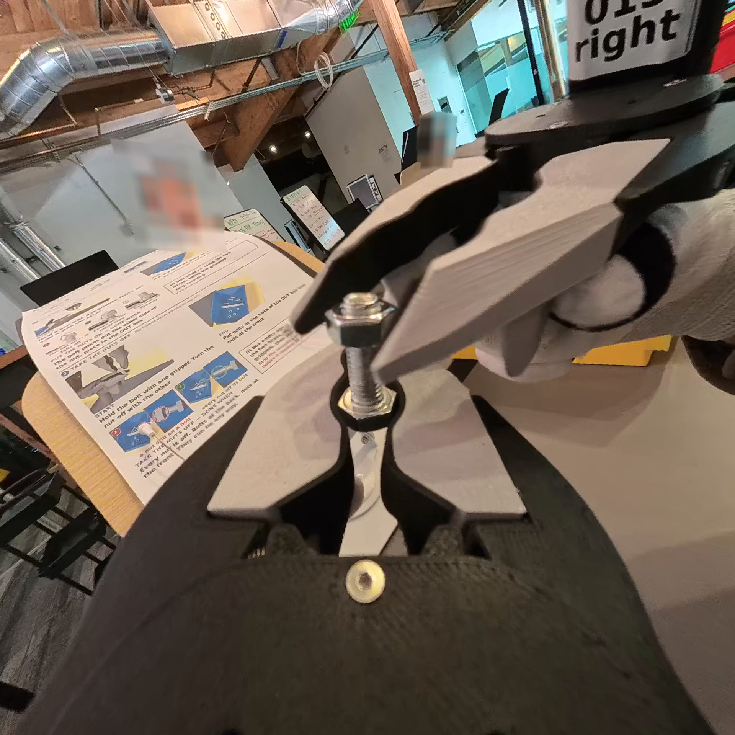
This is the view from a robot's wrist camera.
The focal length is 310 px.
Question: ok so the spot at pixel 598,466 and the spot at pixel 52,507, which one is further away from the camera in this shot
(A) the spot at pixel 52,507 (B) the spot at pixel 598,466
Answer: (A)

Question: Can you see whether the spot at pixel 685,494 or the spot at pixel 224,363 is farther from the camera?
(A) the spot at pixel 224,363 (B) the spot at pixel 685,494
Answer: (A)

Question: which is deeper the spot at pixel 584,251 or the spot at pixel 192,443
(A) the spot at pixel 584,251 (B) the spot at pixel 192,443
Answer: (B)

